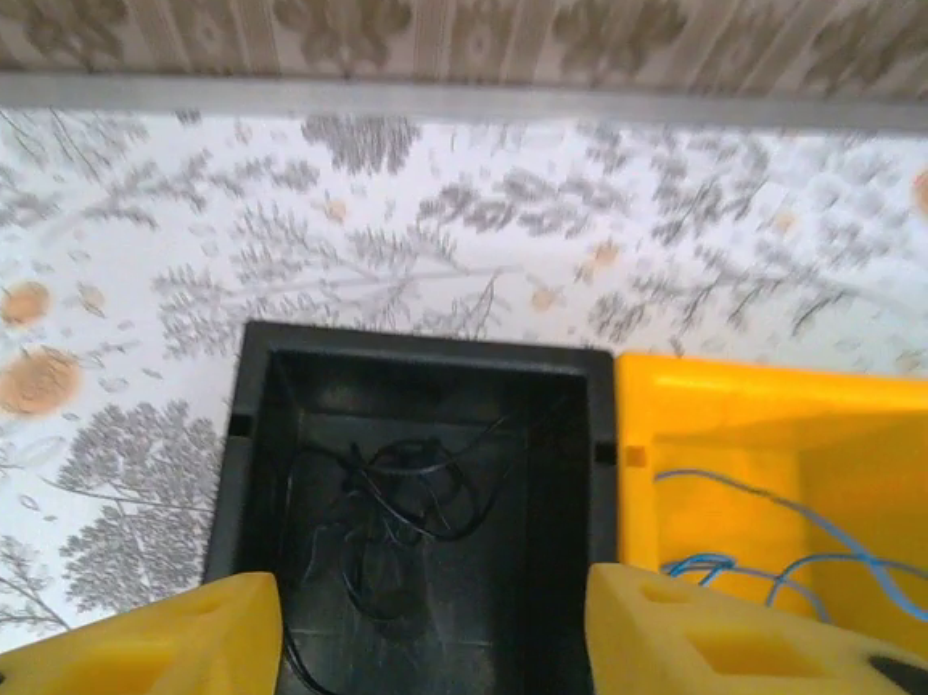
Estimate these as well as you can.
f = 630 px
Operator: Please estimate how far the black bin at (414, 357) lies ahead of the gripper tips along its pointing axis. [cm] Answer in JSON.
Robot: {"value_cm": 11.1}
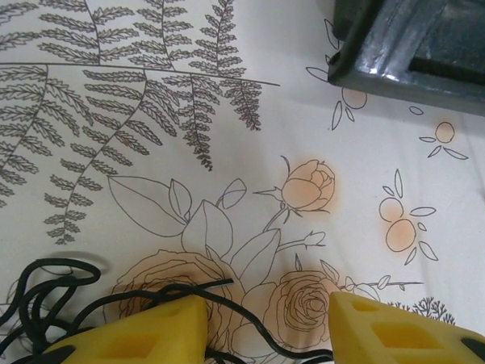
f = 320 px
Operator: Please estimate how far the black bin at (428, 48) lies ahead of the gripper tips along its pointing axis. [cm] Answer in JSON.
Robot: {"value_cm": 0.9}
